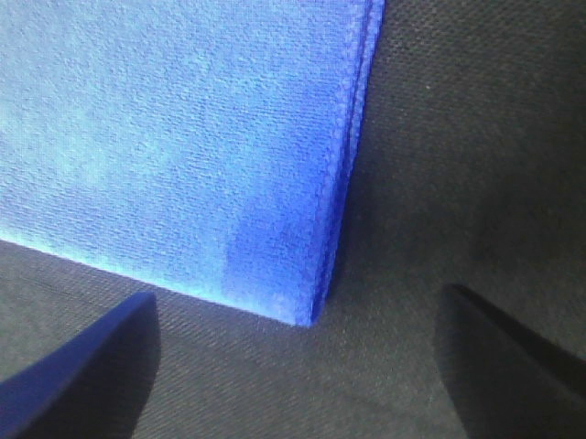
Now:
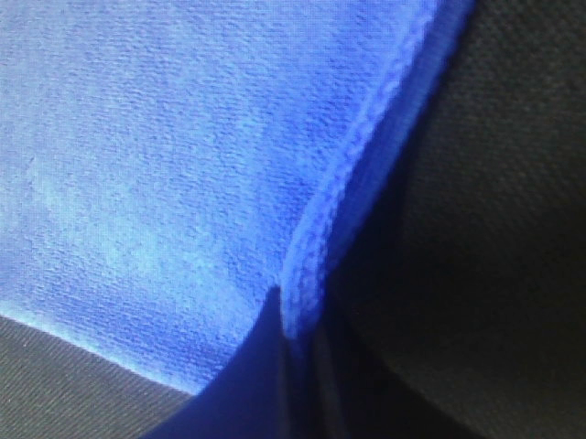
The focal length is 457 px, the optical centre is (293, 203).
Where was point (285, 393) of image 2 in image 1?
on the gripper
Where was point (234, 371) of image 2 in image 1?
on the gripper
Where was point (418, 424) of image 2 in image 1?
on the gripper
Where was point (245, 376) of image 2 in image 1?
on the gripper
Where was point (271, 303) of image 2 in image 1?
on the gripper
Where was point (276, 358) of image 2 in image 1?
on the gripper
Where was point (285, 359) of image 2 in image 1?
on the gripper
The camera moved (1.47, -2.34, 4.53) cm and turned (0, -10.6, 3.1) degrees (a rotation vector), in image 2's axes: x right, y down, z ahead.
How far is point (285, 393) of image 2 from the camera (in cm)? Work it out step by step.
In image 1: it moves with the camera, so can't triangulate
Estimated depth ≈ 7.3 cm
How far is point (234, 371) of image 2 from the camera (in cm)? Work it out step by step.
In image 1: it moves with the camera, so can't triangulate
Estimated depth ≈ 7.9 cm
